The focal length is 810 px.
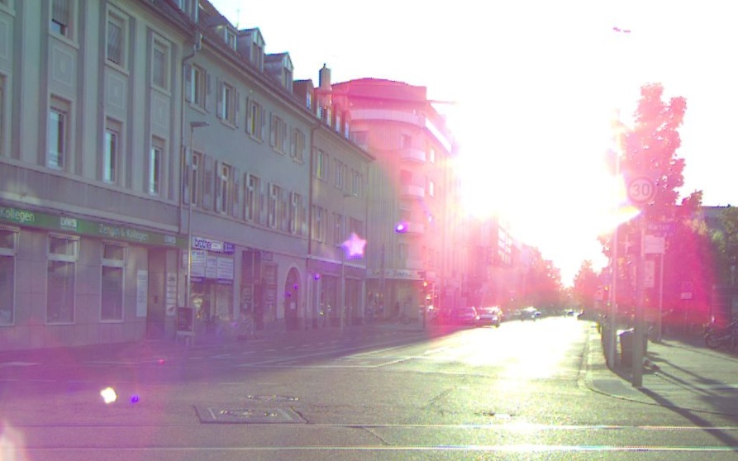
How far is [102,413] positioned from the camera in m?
8.88

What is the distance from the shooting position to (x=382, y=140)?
73.1 m

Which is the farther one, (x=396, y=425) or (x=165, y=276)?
(x=165, y=276)

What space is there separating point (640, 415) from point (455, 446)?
381 cm

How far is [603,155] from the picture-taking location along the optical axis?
88.3 ft

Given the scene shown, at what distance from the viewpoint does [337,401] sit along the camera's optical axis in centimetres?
1074

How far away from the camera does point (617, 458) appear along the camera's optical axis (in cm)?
757

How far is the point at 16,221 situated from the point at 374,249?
52083mm

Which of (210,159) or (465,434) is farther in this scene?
(210,159)

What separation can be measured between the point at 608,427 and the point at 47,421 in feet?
20.1

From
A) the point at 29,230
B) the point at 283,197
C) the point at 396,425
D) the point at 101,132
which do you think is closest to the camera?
the point at 396,425

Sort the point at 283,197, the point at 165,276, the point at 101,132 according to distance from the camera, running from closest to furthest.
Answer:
the point at 101,132 → the point at 165,276 → the point at 283,197

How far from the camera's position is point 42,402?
9.67 meters

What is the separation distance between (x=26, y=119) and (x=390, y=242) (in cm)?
5259

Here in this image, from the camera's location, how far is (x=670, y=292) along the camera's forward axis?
183ft

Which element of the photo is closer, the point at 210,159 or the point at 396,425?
the point at 396,425

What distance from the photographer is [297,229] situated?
144ft

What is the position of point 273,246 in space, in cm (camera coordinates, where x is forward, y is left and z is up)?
(4021, 480, -75)

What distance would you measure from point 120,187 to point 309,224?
66.3 ft

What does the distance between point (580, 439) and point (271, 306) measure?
106ft

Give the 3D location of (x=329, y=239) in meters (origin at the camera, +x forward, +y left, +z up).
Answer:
(49.46, 2.50, -0.50)

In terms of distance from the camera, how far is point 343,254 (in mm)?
52361

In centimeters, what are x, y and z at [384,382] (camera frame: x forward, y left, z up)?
(1370, -24, -247)
